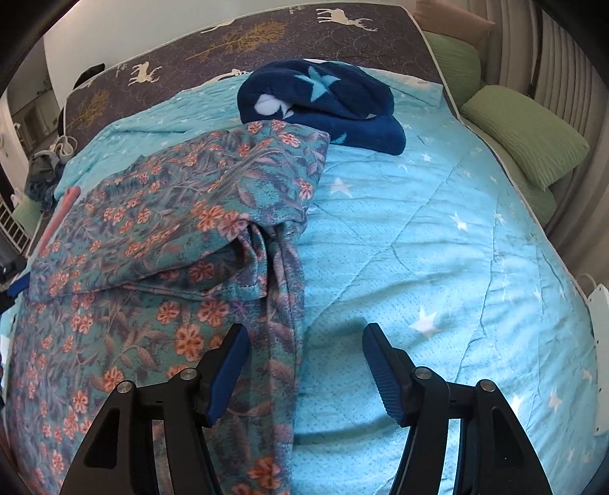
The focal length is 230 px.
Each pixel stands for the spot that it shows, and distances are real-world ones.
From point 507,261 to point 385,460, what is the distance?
20.7 centimetres

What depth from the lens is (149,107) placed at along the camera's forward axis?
25.16 inches

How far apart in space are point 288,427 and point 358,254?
114 millimetres

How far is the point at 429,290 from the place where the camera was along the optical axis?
0.14 metres

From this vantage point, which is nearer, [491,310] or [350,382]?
[350,382]

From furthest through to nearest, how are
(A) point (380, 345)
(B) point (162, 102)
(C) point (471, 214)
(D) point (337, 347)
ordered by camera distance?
(B) point (162, 102)
(C) point (471, 214)
(D) point (337, 347)
(A) point (380, 345)

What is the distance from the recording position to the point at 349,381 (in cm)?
10.7

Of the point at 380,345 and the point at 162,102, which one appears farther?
the point at 162,102

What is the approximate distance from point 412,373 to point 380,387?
0.02 meters

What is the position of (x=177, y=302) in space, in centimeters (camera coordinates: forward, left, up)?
(11.8, 7.3, -1.9)

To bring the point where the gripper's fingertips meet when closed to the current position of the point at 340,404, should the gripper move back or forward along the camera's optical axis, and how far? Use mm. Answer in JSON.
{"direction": "back", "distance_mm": 29}

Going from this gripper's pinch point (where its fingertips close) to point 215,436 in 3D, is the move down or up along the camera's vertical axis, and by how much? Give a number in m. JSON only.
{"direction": "down", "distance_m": 0.038}

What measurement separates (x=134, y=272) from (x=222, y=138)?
192 mm

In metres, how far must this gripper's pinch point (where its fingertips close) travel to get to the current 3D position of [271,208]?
0.08

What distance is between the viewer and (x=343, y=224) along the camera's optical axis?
172mm

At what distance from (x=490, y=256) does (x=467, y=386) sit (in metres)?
0.16

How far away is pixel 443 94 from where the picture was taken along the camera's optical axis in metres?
0.52

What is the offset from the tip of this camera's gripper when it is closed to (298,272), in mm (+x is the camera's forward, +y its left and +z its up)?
(0, 6, 34)

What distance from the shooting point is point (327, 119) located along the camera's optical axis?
241mm

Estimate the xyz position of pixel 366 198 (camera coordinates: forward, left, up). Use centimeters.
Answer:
(19.6, -5.3, 6.0)

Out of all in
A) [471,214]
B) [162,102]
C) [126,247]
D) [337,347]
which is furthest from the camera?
[162,102]

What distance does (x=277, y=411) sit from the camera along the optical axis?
0.282 feet

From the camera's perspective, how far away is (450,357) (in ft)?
0.37

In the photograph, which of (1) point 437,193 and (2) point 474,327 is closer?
(2) point 474,327

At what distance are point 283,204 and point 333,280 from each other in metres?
0.06

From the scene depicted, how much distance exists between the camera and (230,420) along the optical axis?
85 mm

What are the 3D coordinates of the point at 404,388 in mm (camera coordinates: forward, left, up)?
(68, -34, -41)
